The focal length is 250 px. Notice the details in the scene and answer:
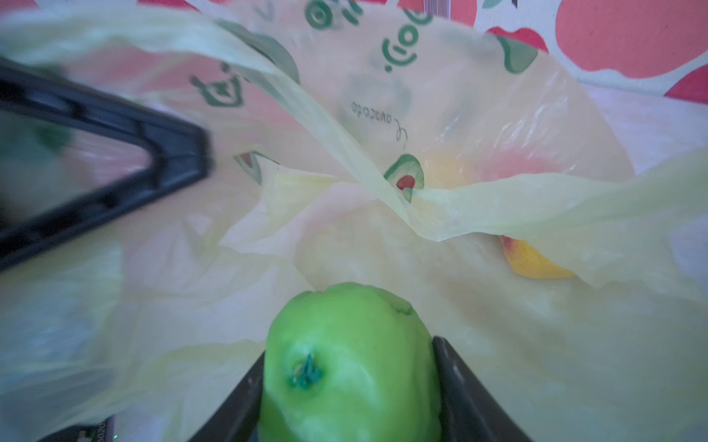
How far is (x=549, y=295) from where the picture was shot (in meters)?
0.207

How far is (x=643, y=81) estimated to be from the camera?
1.170 feet

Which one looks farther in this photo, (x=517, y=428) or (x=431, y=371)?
(x=431, y=371)

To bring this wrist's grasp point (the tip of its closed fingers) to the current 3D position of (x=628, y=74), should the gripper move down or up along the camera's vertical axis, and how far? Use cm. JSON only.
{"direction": "up", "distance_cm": 24.6}

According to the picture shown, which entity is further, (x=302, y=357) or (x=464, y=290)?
(x=464, y=290)

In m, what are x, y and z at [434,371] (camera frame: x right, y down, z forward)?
(0.024, 0.045, 0.075)

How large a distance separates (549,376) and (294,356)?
0.200 m

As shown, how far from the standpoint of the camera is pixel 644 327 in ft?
0.589

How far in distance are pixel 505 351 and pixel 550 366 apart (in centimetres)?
2.9

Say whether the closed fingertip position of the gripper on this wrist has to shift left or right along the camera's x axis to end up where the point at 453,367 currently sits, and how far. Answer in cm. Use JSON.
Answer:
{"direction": "right", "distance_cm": 2.7}

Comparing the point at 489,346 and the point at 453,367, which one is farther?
the point at 489,346

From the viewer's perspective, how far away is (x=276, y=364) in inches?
2.82

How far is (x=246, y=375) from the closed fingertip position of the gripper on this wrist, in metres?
0.041

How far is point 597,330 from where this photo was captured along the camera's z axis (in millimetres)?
185

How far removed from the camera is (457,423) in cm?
6.1

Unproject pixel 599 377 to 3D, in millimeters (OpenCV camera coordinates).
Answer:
(167, 104, 169)

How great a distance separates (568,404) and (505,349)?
42 millimetres

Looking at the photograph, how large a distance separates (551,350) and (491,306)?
0.046m

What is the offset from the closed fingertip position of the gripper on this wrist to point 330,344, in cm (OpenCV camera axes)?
(-0.7, -1.7, -2.6)

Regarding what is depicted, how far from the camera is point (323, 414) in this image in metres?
0.062

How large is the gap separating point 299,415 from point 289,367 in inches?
0.43

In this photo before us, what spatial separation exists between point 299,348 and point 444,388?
0.138 ft

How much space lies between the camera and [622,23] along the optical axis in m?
0.352

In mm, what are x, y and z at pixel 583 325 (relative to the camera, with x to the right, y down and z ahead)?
(175, 79, 189)

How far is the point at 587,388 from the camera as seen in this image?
167mm

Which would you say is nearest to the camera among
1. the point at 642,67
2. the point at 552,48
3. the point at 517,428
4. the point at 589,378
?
the point at 517,428

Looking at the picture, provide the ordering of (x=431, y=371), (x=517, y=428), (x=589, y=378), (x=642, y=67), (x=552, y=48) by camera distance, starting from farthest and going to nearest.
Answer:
(x=552, y=48) → (x=642, y=67) → (x=589, y=378) → (x=431, y=371) → (x=517, y=428)
